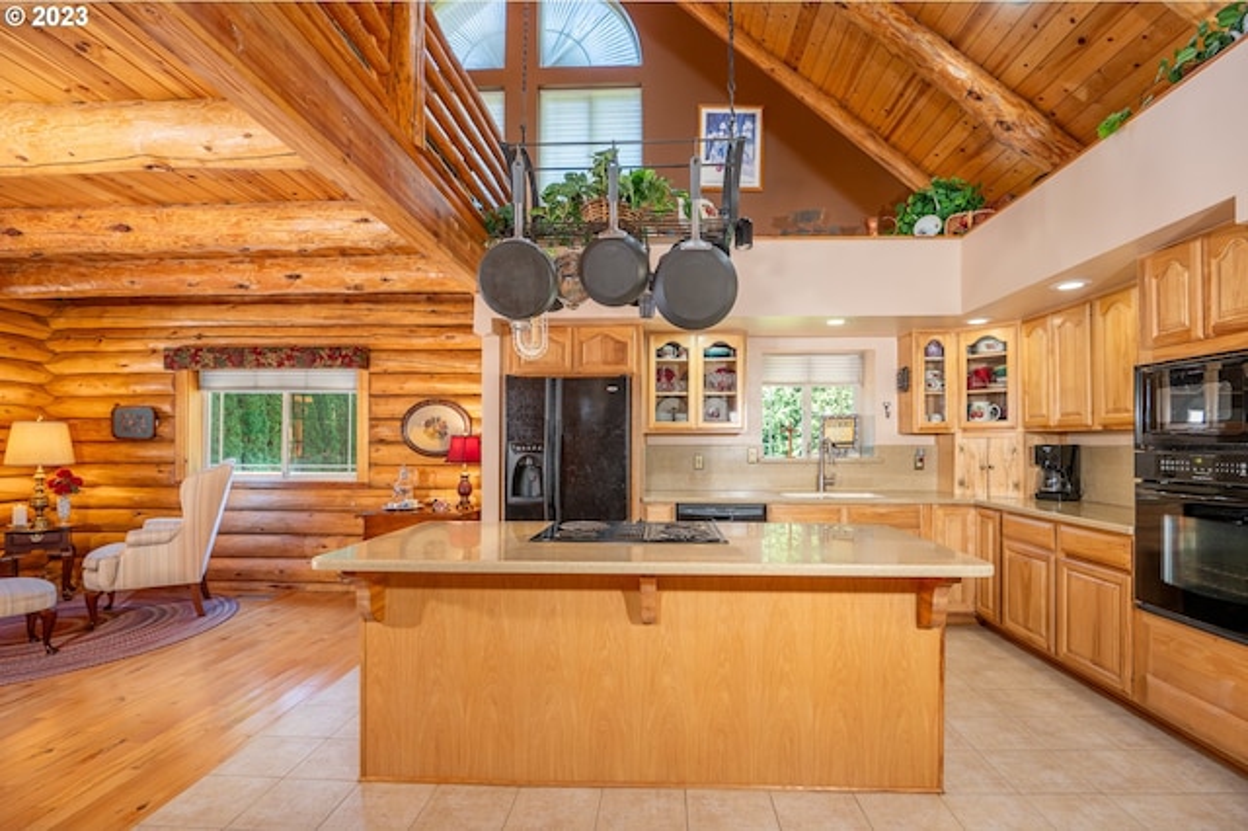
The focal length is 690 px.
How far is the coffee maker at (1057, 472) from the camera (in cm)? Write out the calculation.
Endpoints: (1058, 443), (1058, 501)
Real size: about 36.1 cm
Size in pixels = 501 - 443 = 58 px
Depth = focal length * real size / size in pixels = 690 * 36.1 / 58 = 429.5 cm
